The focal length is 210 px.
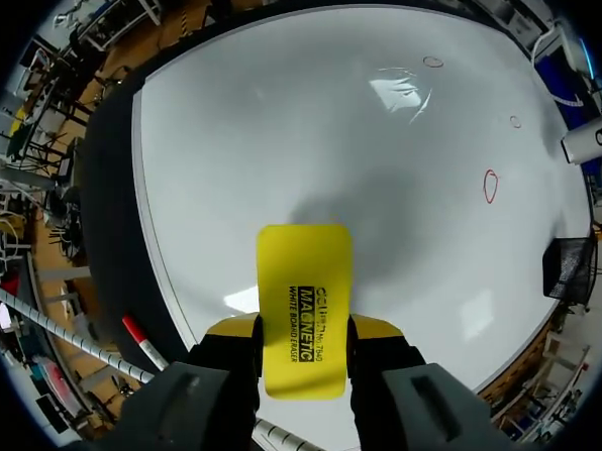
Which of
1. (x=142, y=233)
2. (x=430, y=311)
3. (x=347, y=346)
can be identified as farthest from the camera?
(x=142, y=233)

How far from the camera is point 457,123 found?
0.163m

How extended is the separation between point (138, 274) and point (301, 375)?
20.0 cm

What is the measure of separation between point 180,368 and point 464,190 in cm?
24.0

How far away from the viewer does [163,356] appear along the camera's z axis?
0.174 m

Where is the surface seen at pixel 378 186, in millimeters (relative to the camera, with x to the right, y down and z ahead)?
(63, -32, 165)

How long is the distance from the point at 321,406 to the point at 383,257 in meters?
0.163

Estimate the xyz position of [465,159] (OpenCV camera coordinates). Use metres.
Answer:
(0.166, -0.067, 0.161)

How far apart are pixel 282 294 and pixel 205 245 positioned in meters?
0.108

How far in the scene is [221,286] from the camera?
168 mm

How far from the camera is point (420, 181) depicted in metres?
0.163

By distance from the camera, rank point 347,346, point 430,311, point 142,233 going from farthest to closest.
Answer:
point 142,233
point 430,311
point 347,346

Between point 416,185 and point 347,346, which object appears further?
point 416,185

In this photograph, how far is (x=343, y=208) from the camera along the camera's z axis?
166 mm

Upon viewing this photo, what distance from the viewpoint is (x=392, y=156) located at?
16.6 cm

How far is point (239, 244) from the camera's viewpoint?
0.556ft

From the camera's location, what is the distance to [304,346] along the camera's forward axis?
0.091m

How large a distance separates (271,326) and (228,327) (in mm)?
21

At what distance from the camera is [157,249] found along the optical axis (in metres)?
0.175

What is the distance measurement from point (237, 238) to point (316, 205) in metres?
0.070

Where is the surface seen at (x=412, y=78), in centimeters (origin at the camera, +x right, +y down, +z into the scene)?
(12.2, -16.3, 16.9)

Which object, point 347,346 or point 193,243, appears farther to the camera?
point 193,243
